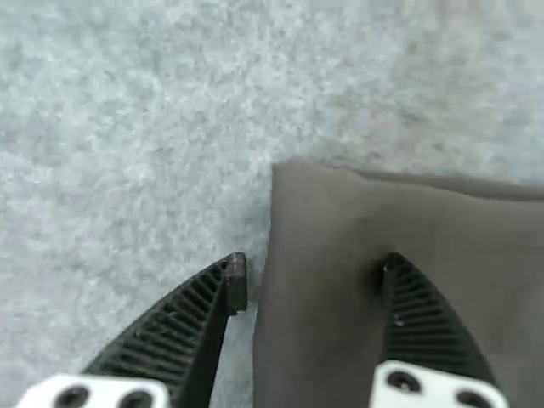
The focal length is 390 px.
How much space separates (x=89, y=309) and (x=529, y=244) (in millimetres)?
145

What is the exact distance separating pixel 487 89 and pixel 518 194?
0.040 metres

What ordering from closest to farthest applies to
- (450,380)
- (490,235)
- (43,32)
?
1. (450,380)
2. (43,32)
3. (490,235)

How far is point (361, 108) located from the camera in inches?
5.01

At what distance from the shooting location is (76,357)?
125 millimetres

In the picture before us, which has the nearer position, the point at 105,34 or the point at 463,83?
the point at 105,34

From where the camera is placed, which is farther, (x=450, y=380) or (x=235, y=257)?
(x=235, y=257)

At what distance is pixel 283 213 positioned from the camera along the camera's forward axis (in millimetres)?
122

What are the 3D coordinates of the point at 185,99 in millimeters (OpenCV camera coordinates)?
(-23, -31, 117)

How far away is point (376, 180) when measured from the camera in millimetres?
125

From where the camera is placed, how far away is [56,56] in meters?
0.110

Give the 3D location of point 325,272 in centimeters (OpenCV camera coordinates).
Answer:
(2.0, 2.3, 12.3)

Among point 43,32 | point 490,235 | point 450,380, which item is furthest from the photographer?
point 490,235

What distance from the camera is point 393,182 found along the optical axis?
124mm

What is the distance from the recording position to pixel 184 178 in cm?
12.1

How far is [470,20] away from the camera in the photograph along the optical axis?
12.9 centimetres

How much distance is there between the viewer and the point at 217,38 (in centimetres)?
11.6

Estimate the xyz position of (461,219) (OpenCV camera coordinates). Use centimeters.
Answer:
(6.5, 0.6, 12.7)

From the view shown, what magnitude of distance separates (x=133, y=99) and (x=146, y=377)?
0.251 feet

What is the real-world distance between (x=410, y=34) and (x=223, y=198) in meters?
0.081

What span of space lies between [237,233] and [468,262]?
0.255ft

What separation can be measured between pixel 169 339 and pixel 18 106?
79 millimetres
